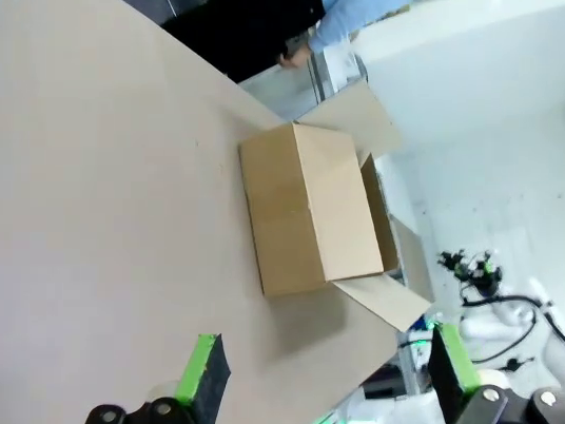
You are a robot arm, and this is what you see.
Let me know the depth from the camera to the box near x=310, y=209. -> Its depth is about 20.9 inches.
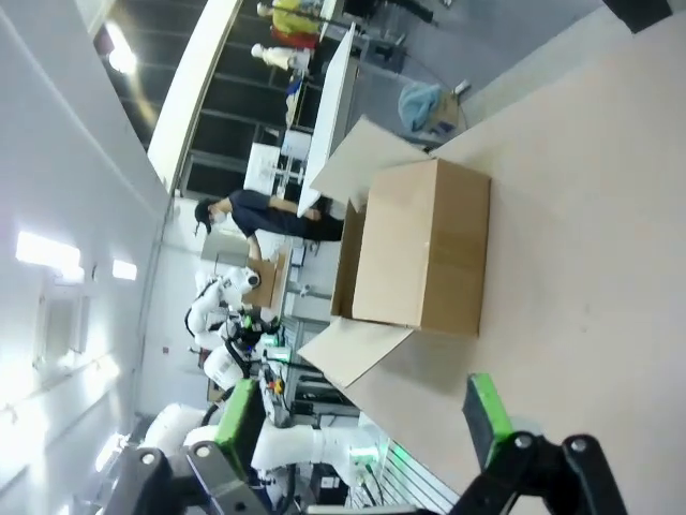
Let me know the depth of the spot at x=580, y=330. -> Its depth is about 14.8 inches.
